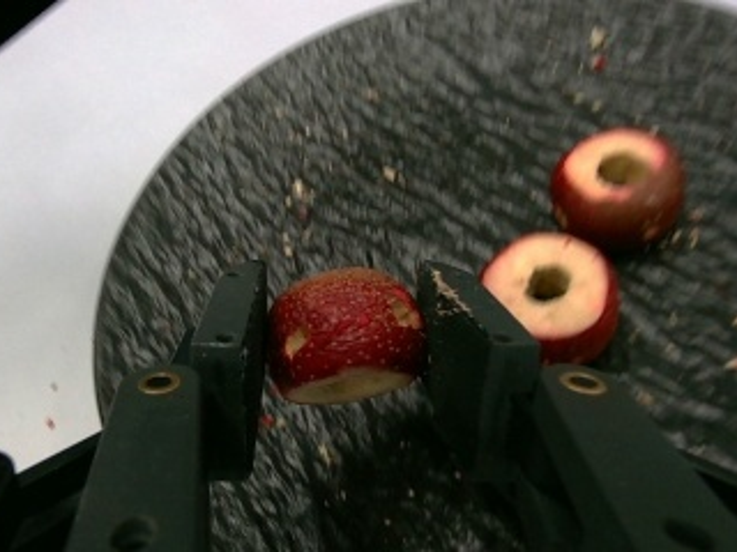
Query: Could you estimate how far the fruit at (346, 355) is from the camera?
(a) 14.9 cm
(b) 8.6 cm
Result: (b) 8.6 cm
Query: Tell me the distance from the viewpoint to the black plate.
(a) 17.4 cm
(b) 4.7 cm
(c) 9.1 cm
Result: (a) 17.4 cm
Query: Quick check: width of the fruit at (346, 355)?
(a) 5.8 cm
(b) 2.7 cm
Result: (b) 2.7 cm
